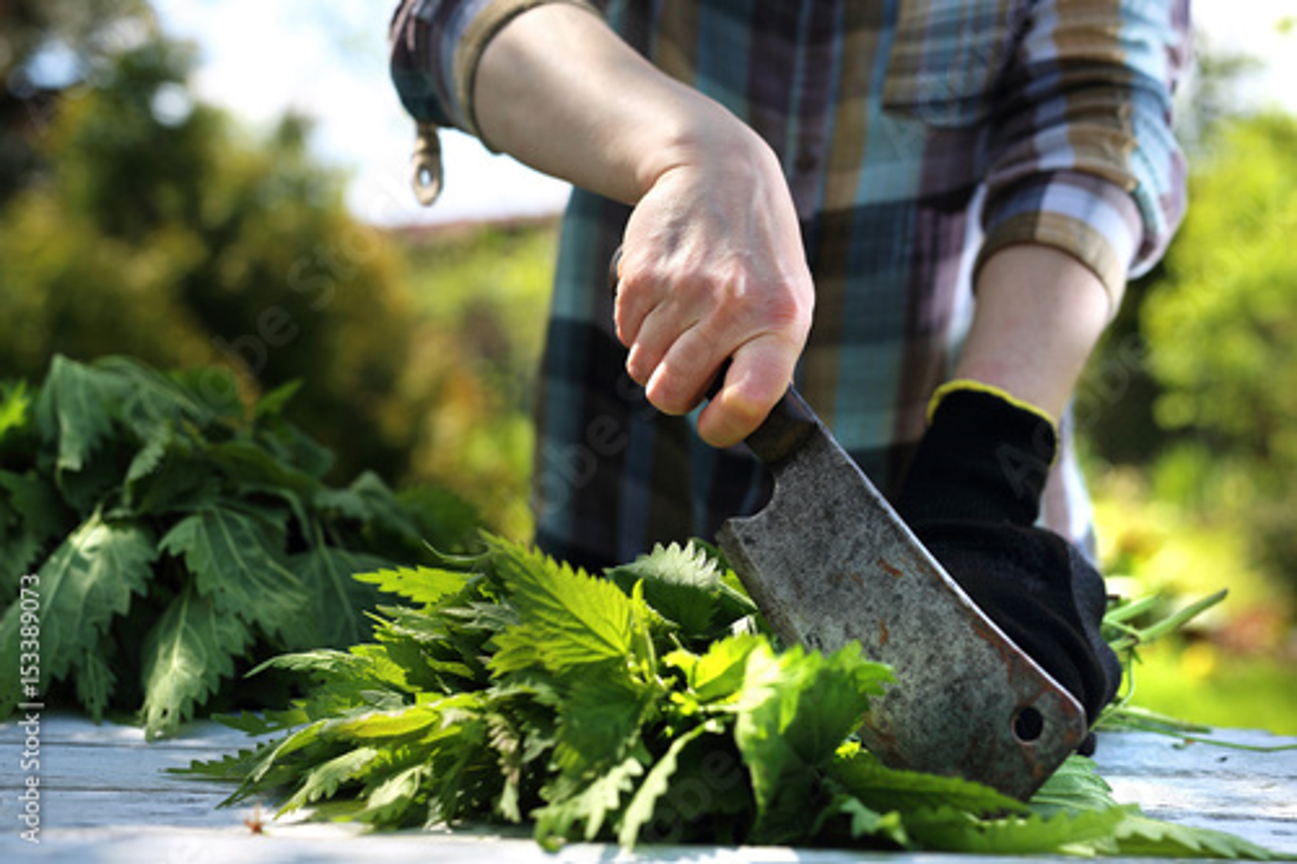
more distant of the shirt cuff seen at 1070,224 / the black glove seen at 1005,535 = The shirt cuff
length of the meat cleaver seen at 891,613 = 10.6 inches
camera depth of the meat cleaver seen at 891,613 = 27.9 inches
